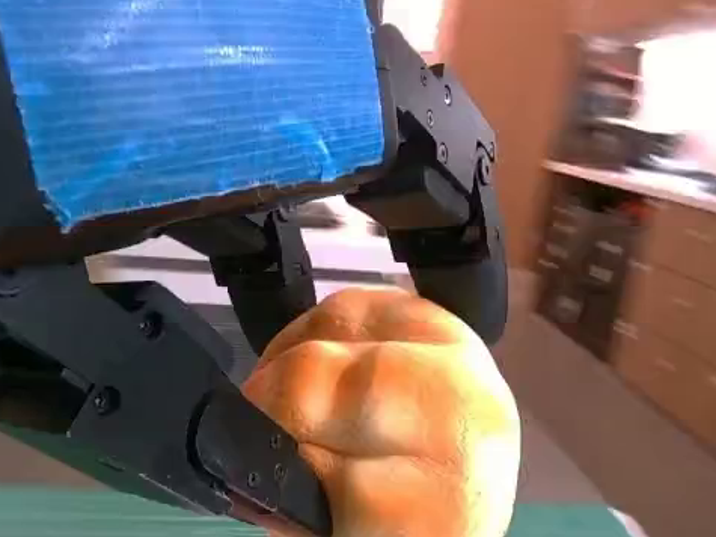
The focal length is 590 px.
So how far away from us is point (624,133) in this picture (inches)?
123.7in.

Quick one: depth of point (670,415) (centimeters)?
221.7cm.

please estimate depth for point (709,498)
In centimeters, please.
175.1cm.

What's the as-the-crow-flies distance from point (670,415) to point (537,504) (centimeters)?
209.5cm.

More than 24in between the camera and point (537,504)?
No.

